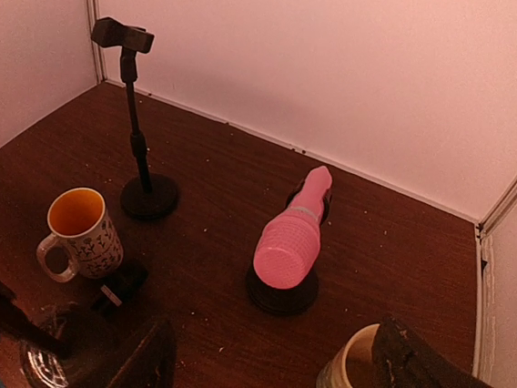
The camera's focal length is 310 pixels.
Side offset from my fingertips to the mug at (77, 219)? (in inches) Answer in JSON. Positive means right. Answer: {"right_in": -11.5}
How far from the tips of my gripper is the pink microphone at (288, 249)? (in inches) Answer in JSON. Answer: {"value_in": 4.0}
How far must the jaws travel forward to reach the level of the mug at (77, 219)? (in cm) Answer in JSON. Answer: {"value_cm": 27.1}
